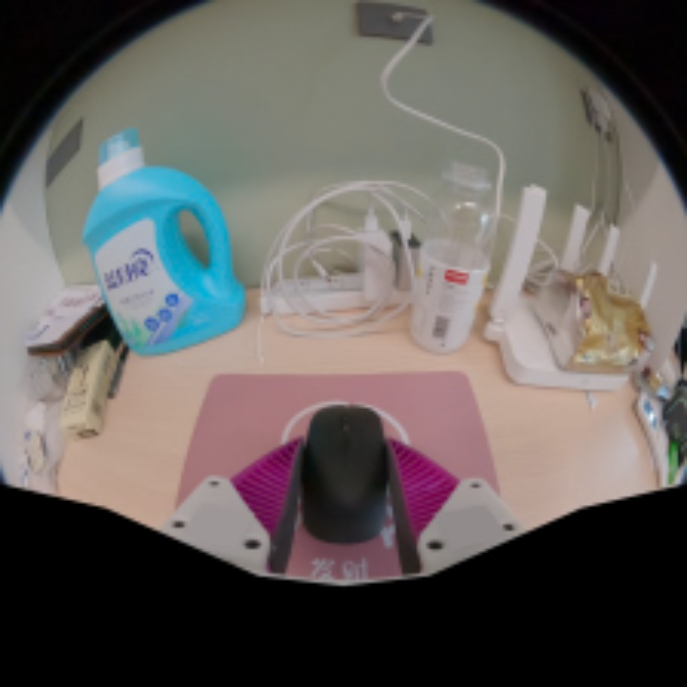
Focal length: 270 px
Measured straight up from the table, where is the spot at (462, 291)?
8.3 cm
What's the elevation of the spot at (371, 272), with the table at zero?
6.3 cm
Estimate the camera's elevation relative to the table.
20.2 cm
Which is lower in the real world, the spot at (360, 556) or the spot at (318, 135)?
the spot at (360, 556)
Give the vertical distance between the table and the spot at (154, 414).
0.0 cm
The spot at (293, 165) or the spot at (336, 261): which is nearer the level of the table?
the spot at (336, 261)
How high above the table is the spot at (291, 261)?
4.2 cm
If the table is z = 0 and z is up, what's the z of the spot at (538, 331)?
3.6 cm
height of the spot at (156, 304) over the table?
7.0 cm
